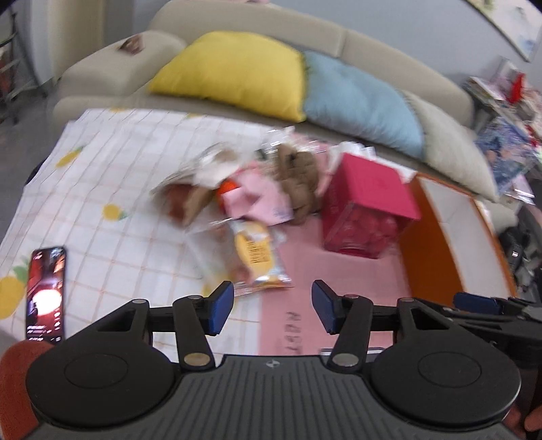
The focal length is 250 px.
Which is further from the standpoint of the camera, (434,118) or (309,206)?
(434,118)

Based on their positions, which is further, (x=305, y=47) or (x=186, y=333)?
(x=305, y=47)

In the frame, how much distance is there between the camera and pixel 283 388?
0.166 feet

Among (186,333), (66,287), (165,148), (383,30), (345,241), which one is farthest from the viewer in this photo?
(383,30)

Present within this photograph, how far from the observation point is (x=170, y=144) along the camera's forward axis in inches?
19.04

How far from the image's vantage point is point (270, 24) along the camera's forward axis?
3.114 ft

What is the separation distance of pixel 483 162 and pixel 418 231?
71.1 cm

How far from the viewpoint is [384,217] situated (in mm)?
354

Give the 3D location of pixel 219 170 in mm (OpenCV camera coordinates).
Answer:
(-74, -78, 339)

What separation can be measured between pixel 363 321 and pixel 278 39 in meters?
1.311

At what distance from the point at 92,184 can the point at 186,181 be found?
0.237 m

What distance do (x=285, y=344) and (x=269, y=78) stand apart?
0.612m

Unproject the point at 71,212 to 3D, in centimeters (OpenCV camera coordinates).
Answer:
(-34.4, -2.5, 33.2)

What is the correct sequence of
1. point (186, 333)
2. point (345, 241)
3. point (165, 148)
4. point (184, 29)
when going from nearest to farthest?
point (186, 333) < point (345, 241) < point (165, 148) < point (184, 29)

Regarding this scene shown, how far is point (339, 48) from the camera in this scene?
1.011 m

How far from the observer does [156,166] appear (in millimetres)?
438

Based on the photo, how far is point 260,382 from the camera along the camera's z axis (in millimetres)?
52

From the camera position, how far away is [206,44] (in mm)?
620

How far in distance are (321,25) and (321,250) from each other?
119.5 cm

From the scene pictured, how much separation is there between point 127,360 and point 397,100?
3.054 feet

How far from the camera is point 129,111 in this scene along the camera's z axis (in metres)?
0.529

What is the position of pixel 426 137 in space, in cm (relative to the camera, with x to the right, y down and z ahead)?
(50.5, -29.5, 68.2)
